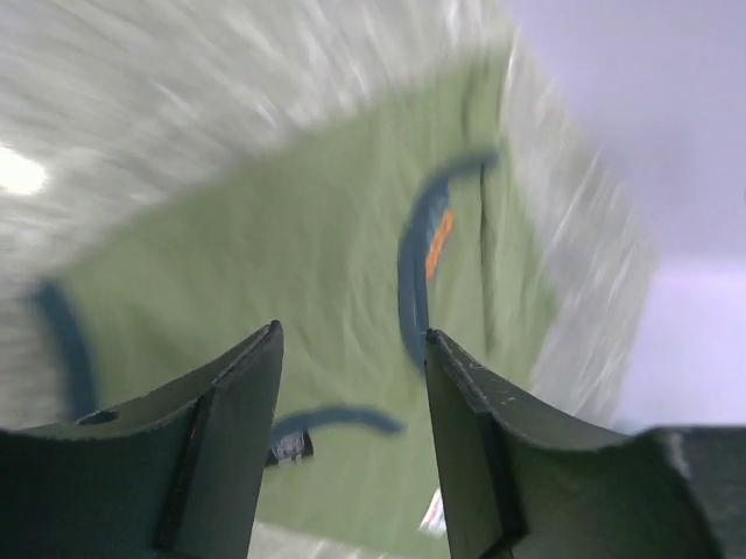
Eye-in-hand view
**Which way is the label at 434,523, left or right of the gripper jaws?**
Right.

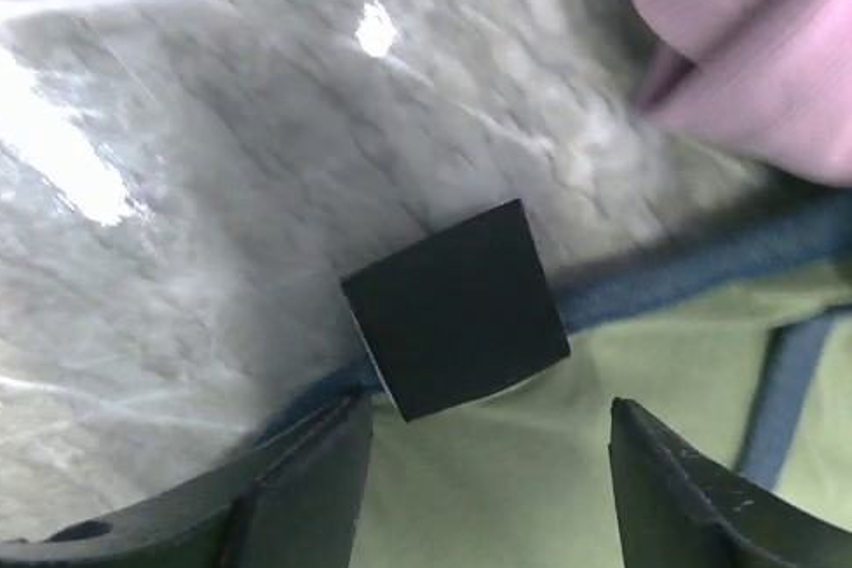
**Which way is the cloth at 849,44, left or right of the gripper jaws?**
Right.

